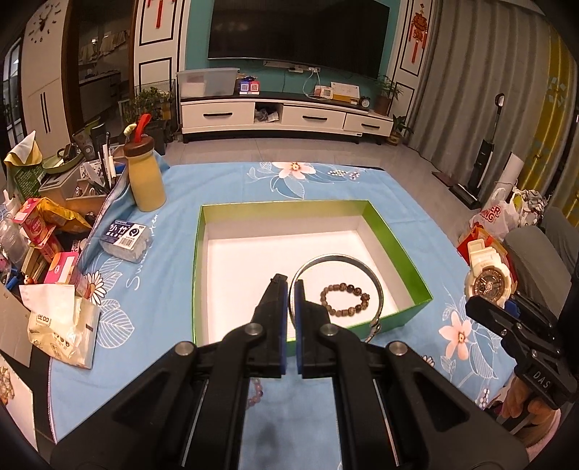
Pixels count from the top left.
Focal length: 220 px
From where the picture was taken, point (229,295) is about 28.3 centimeters away.
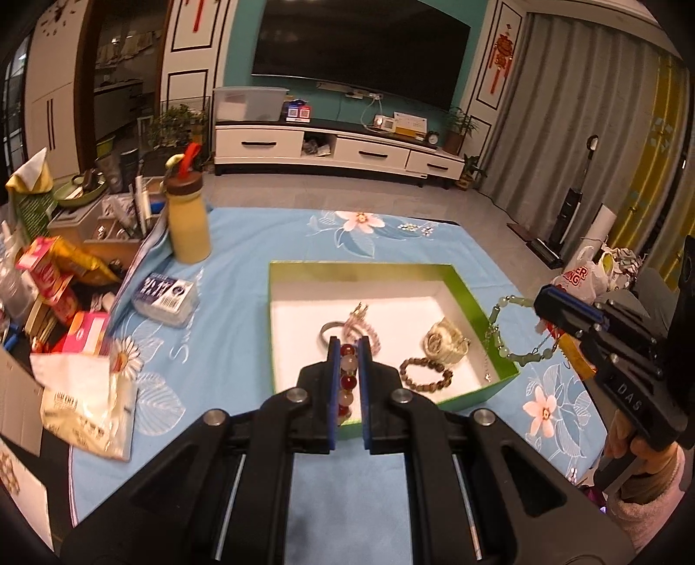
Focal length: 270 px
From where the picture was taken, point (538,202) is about 189.9 centimeters away.
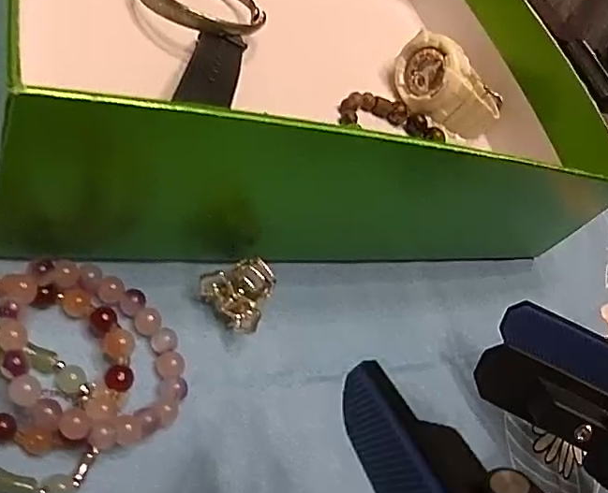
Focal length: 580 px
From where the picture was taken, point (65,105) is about 10.4 centimeters away.
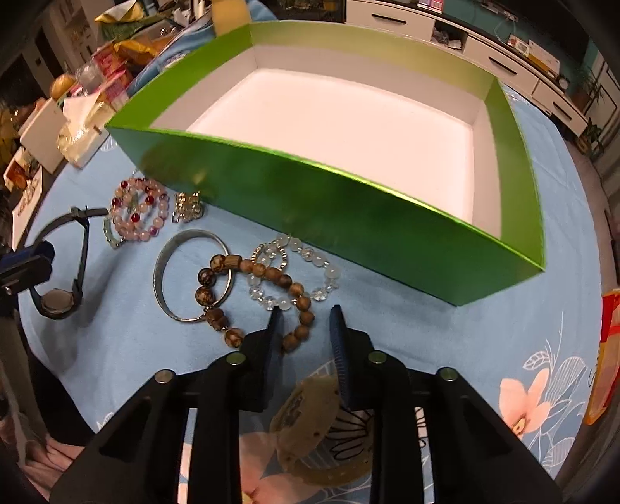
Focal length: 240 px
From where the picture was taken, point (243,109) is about 20.3 centimeters away.
